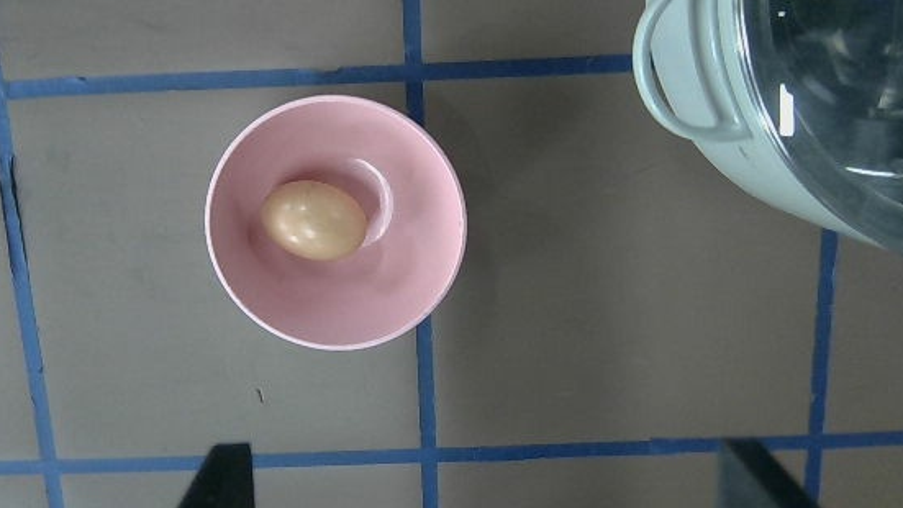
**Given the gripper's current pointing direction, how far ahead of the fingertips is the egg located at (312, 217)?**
I'd say 24.9 centimetres.

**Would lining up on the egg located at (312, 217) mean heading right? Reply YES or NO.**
NO

